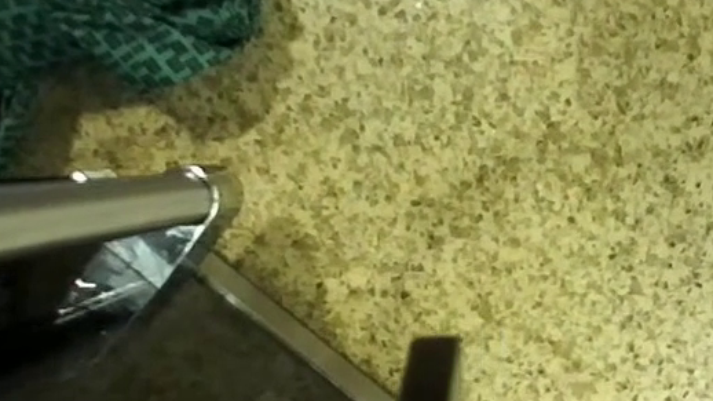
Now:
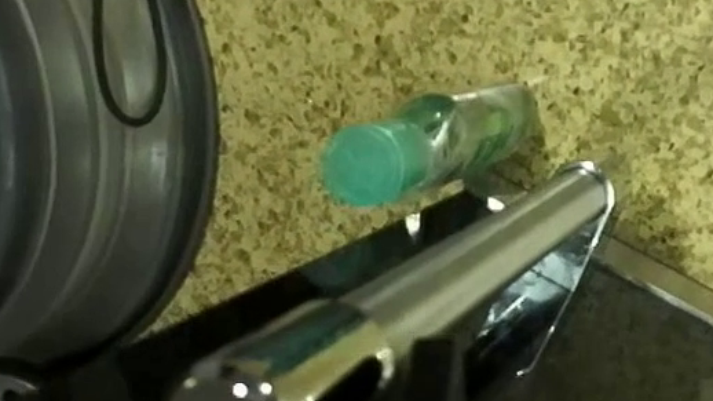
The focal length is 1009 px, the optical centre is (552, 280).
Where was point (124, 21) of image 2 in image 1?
out of view
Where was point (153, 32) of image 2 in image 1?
out of view
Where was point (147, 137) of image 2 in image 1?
out of view
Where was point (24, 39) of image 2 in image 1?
out of view
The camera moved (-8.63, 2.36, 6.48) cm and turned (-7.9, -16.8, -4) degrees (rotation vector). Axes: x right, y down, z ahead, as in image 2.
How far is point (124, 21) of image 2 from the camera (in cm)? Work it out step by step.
Same point in image 1: out of view, so can't triangulate
Estimated depth ≈ 38.3 cm
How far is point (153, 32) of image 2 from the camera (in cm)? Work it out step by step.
Same point in image 1: out of view, so can't triangulate
Estimated depth ≈ 39.2 cm
